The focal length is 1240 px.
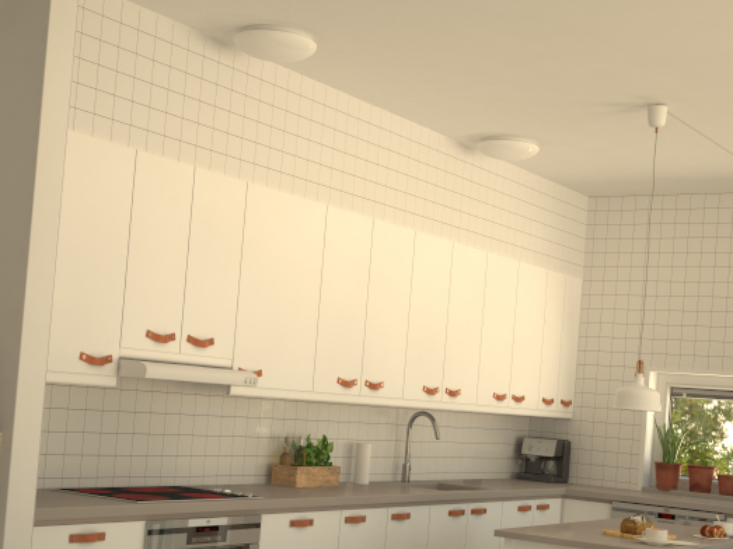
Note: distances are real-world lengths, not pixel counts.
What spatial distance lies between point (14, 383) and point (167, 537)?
1003mm

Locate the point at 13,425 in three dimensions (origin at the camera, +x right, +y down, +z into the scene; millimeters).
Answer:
(-1191, 509, 4203)

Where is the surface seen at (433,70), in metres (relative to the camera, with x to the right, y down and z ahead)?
(0.31, -0.92, 5.68)

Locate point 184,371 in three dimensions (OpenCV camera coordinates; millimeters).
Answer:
(-740, 397, 5060)

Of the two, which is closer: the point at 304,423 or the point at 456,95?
the point at 456,95

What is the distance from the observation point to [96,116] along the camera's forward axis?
4.89 meters

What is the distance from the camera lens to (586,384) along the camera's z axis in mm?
8390

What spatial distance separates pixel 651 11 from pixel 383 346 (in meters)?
2.51

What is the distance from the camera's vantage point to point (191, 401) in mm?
5800

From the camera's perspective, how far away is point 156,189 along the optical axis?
5.15 metres

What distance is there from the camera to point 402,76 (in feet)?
19.1

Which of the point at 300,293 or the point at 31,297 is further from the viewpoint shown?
the point at 300,293

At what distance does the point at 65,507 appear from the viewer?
4.41 meters

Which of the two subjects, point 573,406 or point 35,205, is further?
point 573,406

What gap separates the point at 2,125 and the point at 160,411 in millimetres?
1698

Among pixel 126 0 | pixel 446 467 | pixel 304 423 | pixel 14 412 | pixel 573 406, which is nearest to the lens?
pixel 14 412

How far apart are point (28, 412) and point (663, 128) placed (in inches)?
143

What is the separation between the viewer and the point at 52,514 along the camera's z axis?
4365 mm

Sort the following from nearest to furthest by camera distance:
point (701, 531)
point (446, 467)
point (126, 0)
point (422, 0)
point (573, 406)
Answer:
point (422, 0), point (126, 0), point (701, 531), point (446, 467), point (573, 406)

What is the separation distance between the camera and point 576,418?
8400 mm

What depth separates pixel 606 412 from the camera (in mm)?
8285

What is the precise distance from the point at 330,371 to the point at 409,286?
831 mm

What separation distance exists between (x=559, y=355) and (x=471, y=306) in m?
1.23
